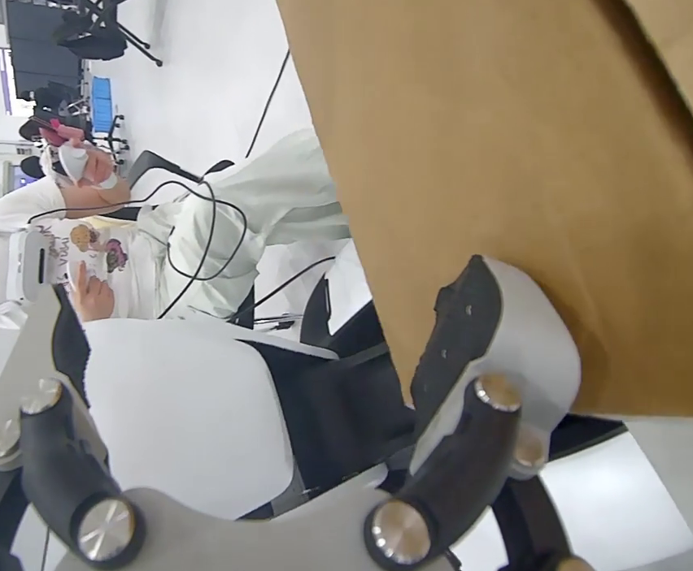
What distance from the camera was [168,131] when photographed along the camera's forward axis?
2.53 m

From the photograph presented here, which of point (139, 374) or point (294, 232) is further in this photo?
point (294, 232)

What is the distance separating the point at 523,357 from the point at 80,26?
349.5cm

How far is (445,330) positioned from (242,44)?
195.9cm

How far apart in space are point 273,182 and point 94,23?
9.338 feet

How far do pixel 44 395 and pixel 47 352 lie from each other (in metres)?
0.02

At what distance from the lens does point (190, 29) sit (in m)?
2.09

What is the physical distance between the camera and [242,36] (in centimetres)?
163.2

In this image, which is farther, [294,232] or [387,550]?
[294,232]

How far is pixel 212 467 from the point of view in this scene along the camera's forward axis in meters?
0.27

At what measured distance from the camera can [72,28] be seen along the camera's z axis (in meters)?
2.32

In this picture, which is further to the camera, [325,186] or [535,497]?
[325,186]

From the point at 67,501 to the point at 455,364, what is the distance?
0.262 feet

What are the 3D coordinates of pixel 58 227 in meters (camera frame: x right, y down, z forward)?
(-0.698, -0.138, 0.813)

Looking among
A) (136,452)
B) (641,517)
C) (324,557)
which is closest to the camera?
(324,557)

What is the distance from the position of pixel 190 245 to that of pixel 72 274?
33.8 centimetres

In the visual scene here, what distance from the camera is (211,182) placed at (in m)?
0.67

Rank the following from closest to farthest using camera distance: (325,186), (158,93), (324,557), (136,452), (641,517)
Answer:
(324,557)
(136,452)
(641,517)
(325,186)
(158,93)

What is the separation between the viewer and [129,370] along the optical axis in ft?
0.86

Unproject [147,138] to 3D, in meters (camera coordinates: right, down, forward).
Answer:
(-1.650, -1.215, 2.903)

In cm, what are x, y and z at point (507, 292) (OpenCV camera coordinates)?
(3.4, 0.2, 9.0)

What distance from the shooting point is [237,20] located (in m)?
1.65

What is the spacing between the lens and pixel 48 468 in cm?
5.8
